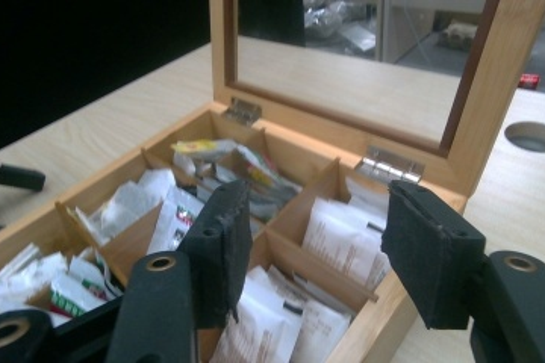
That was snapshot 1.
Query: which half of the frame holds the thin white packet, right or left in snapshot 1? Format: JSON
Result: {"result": "left"}
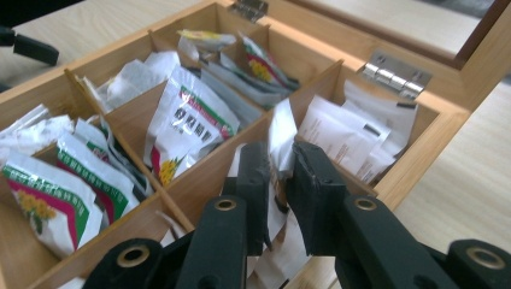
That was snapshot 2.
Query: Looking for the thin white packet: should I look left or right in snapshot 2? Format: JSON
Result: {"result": "right"}
